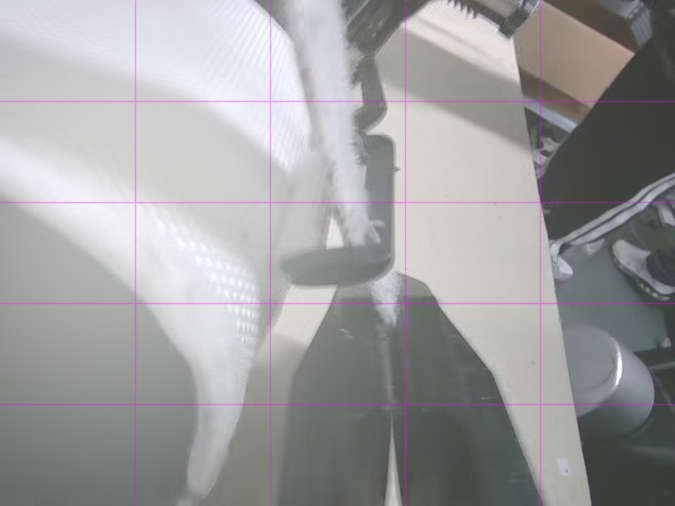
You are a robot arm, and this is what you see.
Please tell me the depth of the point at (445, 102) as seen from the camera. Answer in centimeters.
22.2
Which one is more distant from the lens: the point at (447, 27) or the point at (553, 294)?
point at (447, 27)
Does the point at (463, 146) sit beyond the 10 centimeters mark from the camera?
yes
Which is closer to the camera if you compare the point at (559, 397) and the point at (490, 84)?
point at (559, 397)
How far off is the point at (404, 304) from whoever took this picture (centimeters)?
7.2
